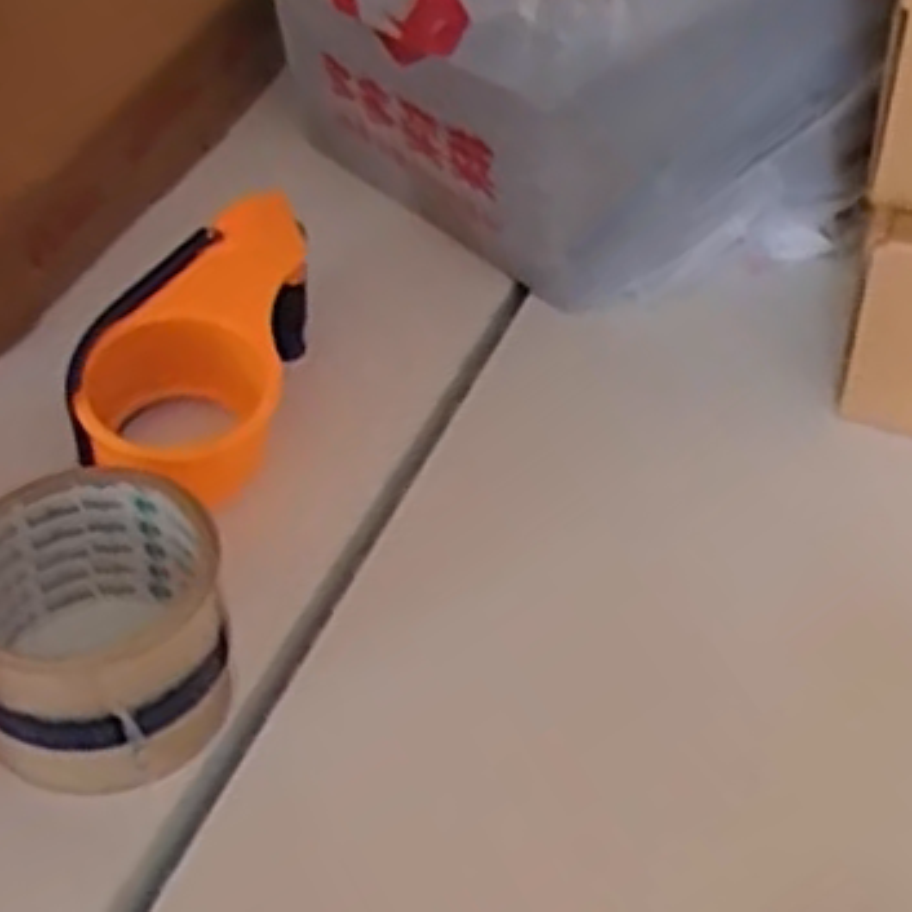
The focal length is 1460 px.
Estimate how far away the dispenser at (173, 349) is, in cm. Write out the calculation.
Endpoints: (264, 191), (150, 471)
Actual size: about 12.2 cm
Size in the image = sqrt((264 - 150)^2 + (471 - 191)^2) = 302 px
Distance from the camera = focal length * actual size / size in the image = 1460 * 12.2 / 302 = 59.0 cm
